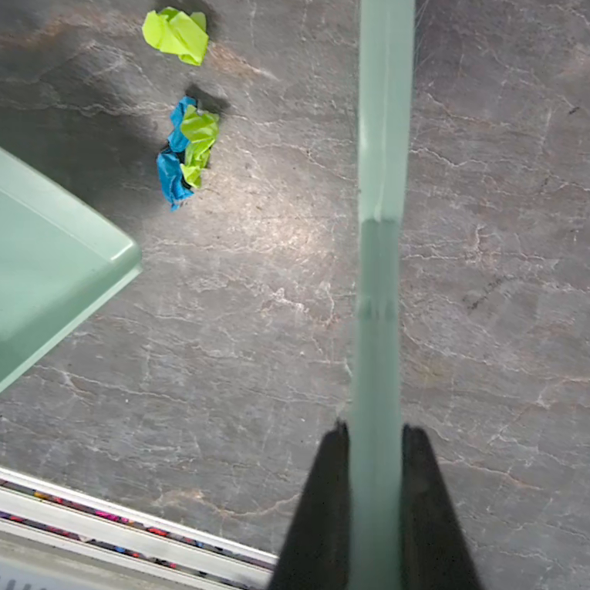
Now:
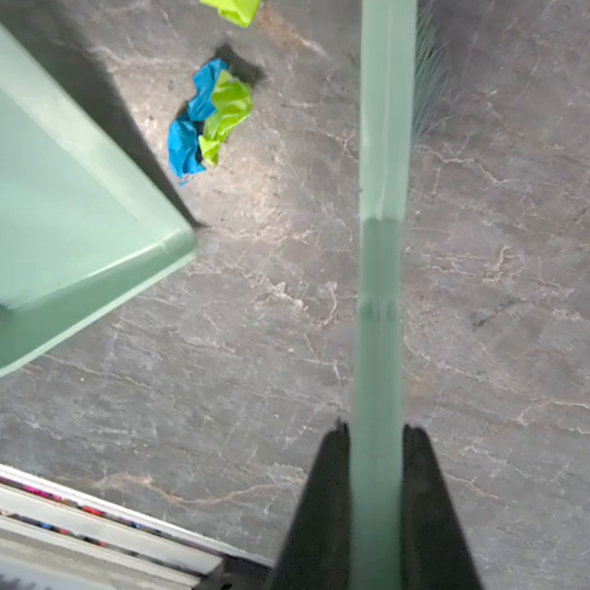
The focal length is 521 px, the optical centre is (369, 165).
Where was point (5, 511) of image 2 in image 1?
[84, 537]
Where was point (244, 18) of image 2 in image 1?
[196, 59]
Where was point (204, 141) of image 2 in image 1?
[185, 168]
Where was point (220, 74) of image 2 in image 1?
[187, 108]
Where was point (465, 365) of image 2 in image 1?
[470, 349]
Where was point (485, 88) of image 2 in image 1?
[421, 81]
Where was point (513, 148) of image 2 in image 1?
[461, 132]
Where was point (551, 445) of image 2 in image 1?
[579, 426]
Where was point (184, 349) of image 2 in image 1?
[208, 362]
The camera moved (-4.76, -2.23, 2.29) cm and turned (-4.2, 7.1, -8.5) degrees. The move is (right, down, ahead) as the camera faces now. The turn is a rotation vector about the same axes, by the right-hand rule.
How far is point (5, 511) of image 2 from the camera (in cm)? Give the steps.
Match in image 1: (84, 537)
Lens distortion: small, but non-square pixels can throw off triangulation
Estimated depth ≈ 33.1 cm
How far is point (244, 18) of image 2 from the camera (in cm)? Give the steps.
Match in image 1: (196, 59)
Lens distortion: small, but non-square pixels can throw off triangulation
Estimated depth ≈ 18.9 cm
